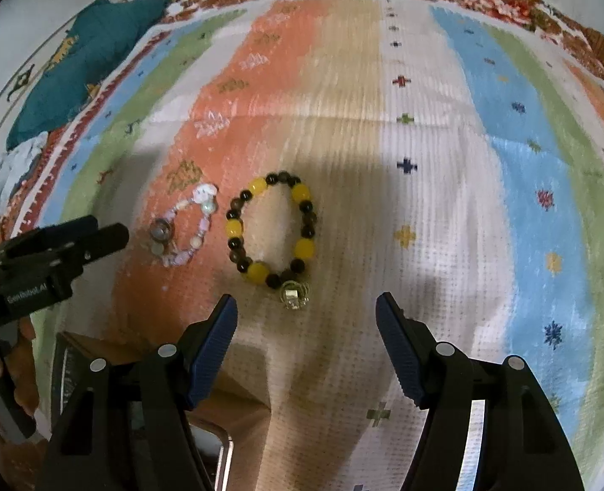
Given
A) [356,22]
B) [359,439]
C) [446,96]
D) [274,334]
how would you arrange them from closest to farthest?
1. [359,439]
2. [274,334]
3. [446,96]
4. [356,22]

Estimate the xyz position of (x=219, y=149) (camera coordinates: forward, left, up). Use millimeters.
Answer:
(221, 77, 88)

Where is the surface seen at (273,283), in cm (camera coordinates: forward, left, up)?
(16.7, 1.9, -2.4)

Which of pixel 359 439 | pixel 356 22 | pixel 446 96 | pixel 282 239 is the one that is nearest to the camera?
pixel 359 439

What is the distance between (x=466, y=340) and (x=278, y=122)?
0.23 metres

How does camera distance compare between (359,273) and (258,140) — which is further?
(258,140)

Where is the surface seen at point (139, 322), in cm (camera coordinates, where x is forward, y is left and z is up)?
(17.3, 13.1, -6.2)

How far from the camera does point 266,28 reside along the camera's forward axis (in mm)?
314

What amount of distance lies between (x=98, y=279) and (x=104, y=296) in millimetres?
21

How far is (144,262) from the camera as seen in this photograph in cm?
19.1

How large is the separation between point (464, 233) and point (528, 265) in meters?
0.06

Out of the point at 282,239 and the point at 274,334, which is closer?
the point at 274,334

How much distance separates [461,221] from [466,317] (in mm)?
67

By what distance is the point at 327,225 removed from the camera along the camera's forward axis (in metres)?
0.18

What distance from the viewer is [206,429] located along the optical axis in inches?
3.24

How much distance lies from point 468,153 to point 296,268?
6.65 inches

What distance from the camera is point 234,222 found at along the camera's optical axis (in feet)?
0.61

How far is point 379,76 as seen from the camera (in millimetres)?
228

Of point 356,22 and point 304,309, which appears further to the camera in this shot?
point 356,22

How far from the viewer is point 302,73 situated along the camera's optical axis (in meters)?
0.25

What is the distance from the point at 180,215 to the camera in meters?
0.20

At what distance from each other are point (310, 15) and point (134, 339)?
512 mm

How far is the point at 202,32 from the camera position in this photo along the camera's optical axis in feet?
1.19
